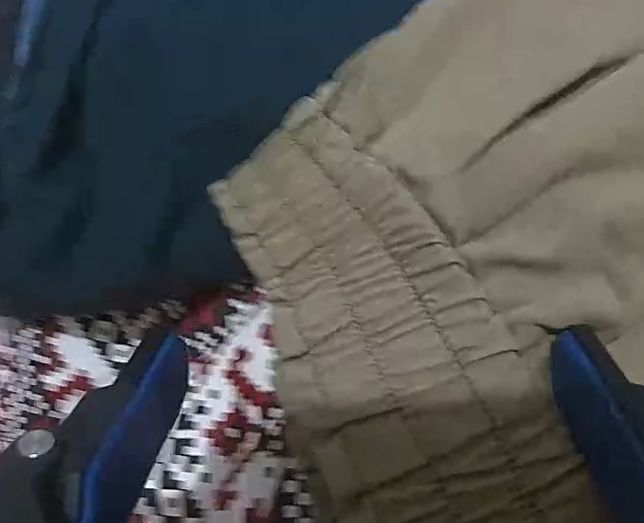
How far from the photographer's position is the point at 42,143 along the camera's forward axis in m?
0.201

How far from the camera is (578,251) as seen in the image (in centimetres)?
11.3

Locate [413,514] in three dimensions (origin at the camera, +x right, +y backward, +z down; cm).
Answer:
(1.7, -9.8, 5.1)

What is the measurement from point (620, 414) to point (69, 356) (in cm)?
21.7

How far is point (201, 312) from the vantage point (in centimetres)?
23.0

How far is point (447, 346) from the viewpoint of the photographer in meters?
0.112

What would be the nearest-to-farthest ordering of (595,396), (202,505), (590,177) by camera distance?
(595,396) → (590,177) → (202,505)

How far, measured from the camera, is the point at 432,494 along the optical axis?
0.322 feet

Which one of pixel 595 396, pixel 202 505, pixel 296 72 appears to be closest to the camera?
pixel 595 396

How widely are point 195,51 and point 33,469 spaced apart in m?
0.192

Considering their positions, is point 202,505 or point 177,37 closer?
point 202,505

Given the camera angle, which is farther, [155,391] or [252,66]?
[252,66]

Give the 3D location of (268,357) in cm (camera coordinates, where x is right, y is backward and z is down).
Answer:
(-1.8, -17.7, 3.2)

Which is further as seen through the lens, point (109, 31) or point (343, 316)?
point (109, 31)

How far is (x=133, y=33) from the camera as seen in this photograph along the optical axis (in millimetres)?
220

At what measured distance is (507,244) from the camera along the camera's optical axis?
0.395 ft

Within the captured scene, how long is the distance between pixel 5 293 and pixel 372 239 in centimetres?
15.6

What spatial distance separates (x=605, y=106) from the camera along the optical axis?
0.120 m

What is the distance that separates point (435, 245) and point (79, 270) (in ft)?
0.471

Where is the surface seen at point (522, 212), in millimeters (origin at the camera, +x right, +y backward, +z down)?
(48, -122, -11)

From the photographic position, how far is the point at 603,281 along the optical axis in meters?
0.111

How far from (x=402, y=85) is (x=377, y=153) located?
2.7cm

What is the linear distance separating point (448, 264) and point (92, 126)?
0.539 ft
